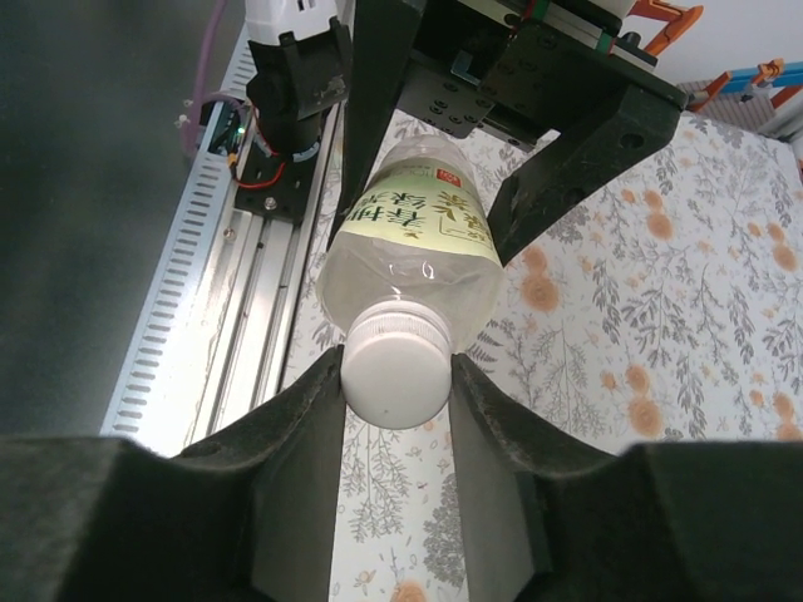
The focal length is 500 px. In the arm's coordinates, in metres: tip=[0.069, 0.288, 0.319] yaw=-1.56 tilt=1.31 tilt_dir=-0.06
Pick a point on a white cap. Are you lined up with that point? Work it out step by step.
White cap: pixel (395, 374)
Going straight down, the gripper lands at: (398, 362)
Gap right in the picture: about -0.005 m
Gap up in the picture: about -0.009 m
Picture right, in the arm's axes = (cos(yaw), sin(yaw)) = (cos(-1.56), sin(-1.56)) = (0.011, -1.000)
Picture up, in the arm's axes = (-sin(yaw), cos(yaw)) = (1.000, 0.011)
Move = gap right * picture right + gap up * picture up = -0.005 * (0.011, -1.000) + (-0.009) * (1.000, 0.011) = (-0.009, 0.005) m
Goal = tip + move = (0.069, 0.288) + (-0.009, 0.005) = (0.060, 0.293) m
Length of the move = sqrt((-0.009)^2 + 0.005^2) = 0.010 m
Lined up (within 0.02 m)? 0.010 < 0.02, so yes
